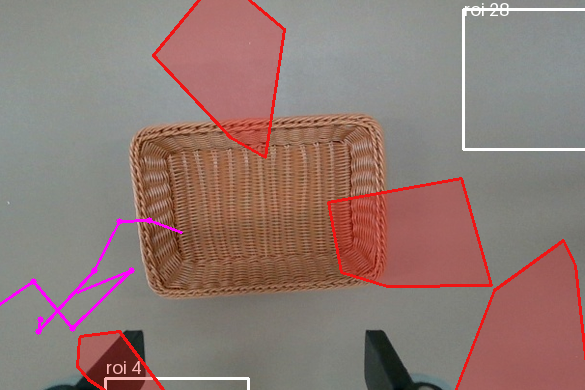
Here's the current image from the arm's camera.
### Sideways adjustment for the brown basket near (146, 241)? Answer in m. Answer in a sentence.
The left-right offset of the brown basket near (146, 241) with respect to the end effector is 0.173 metres left.

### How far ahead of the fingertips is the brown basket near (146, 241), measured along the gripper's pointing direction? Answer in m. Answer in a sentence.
The remaining forward travel before the fingers are even with the brown basket near (146, 241) is 0.348 metres.

